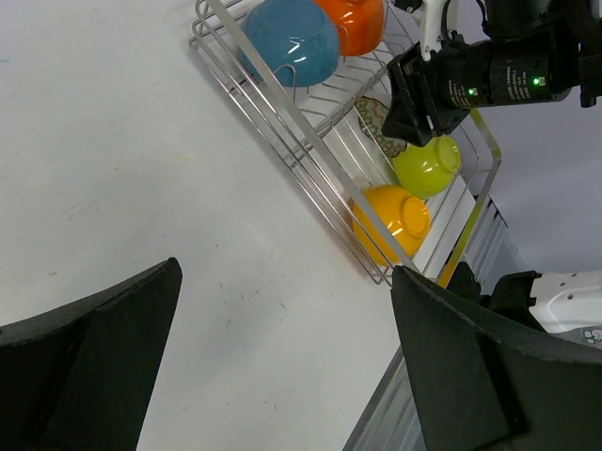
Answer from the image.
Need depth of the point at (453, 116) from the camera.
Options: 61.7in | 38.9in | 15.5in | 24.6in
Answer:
15.5in
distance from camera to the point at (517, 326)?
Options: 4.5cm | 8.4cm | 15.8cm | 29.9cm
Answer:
8.4cm
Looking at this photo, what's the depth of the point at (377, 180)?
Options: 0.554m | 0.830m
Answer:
0.554m
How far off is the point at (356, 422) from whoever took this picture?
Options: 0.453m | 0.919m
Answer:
0.453m
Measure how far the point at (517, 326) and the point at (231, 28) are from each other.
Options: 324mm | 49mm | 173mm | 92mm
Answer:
324mm
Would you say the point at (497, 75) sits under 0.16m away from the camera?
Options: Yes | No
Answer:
No
